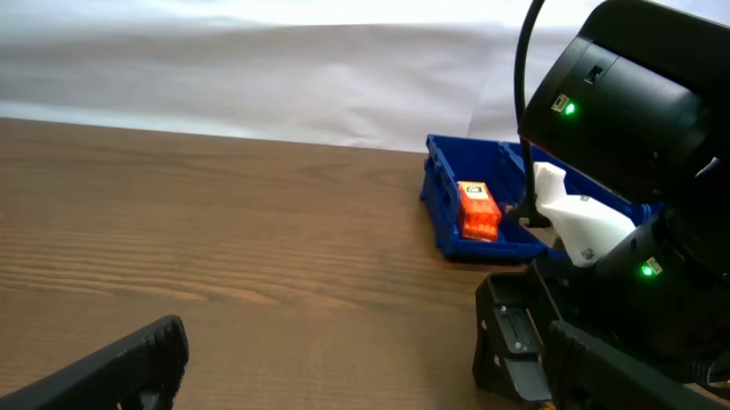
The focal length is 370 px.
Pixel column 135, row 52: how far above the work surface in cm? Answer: Its height is 11.9 centimetres.
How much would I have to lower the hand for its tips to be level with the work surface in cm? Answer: I'd estimate 16.8 centimetres.
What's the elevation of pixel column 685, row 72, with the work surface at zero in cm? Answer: Its height is 23.2 centimetres.
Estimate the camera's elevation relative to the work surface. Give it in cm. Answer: The camera is at 25.0 centimetres.
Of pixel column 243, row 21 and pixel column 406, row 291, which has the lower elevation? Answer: Pixel column 406, row 291 is lower.
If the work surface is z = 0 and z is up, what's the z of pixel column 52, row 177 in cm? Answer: It's 0.0 centimetres up.
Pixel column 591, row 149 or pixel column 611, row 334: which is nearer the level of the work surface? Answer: Pixel column 611, row 334 is lower.
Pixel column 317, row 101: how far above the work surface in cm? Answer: It's 7.3 centimetres up.
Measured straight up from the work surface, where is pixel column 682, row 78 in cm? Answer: Its height is 23.0 centimetres.
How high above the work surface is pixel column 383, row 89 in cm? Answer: It's 10.1 centimetres up.
